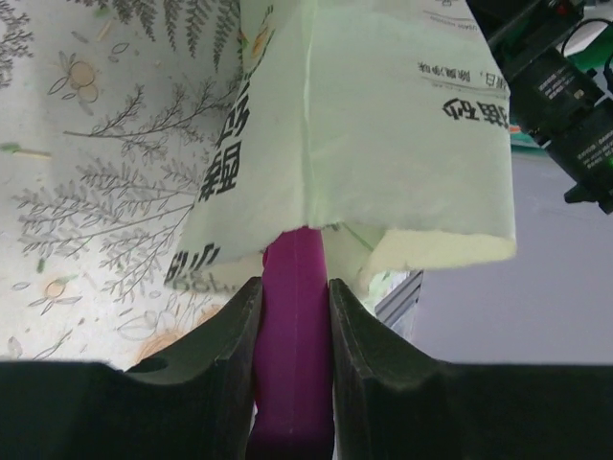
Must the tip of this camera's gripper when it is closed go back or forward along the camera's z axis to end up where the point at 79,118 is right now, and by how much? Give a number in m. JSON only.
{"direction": "forward", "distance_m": 0.023}

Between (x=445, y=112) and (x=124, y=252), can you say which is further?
(x=124, y=252)

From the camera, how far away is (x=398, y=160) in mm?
140

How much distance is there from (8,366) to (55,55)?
16.5cm

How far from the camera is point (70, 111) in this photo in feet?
0.553

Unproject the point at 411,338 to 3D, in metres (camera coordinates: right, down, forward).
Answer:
(0.202, 0.210, 0.794)

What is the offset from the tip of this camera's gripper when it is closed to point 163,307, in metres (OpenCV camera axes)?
(-0.079, 0.024, 0.088)

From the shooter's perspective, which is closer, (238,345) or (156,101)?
(238,345)

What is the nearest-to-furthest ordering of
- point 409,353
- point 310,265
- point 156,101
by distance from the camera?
point 409,353 → point 310,265 → point 156,101

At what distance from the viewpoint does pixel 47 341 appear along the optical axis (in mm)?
182

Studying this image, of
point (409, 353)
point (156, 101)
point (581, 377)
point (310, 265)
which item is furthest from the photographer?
point (156, 101)

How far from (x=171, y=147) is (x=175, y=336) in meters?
0.116

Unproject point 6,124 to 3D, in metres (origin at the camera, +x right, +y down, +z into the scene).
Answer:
(-0.111, -0.039, 0.150)

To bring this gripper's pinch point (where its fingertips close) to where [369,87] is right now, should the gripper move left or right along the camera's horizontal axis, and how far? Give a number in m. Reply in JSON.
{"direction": "right", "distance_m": 0.026}

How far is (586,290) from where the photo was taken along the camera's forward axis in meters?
0.617

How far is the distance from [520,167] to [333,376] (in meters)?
0.627

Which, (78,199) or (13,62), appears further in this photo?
(78,199)

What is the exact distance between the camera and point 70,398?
0.104 feet

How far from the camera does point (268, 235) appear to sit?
0.136 m

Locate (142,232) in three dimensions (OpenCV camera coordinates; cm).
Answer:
(-8.6, 0.1, 21.3)

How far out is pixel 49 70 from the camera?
158 mm

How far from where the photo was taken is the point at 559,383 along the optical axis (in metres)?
0.033

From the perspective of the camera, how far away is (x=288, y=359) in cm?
10.5

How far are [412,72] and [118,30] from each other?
0.416ft

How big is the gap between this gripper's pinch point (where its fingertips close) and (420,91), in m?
0.084

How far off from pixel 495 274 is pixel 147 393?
0.727m

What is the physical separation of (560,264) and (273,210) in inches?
25.07
